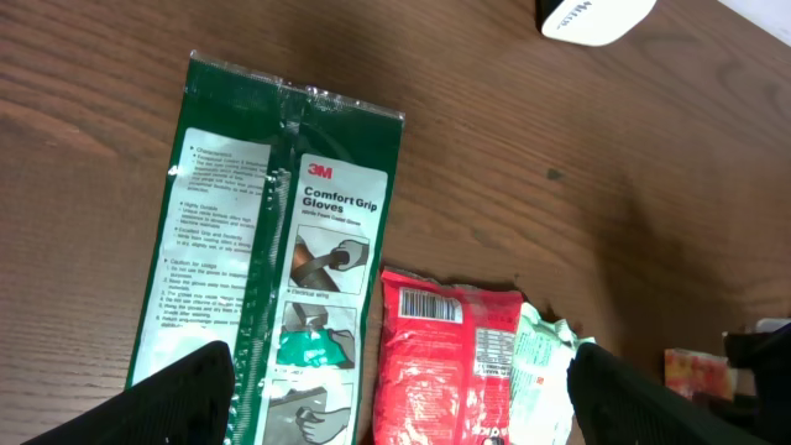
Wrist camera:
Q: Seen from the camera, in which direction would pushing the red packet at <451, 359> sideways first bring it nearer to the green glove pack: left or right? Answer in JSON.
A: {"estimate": "left"}
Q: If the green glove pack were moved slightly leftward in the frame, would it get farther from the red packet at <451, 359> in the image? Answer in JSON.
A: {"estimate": "yes"}
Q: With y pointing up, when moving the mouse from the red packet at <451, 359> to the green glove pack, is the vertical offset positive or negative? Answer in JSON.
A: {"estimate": "positive"}
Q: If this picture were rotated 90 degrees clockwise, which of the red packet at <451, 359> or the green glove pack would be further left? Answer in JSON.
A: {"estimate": "the red packet"}
